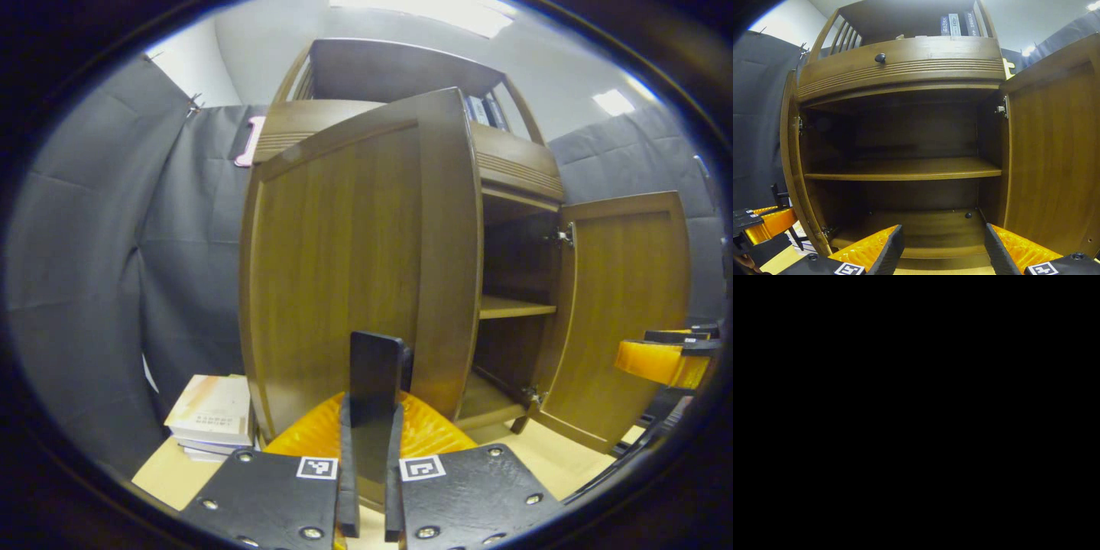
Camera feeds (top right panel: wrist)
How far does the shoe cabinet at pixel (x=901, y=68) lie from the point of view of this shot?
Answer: 0.355 meters
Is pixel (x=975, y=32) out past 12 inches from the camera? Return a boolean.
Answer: True
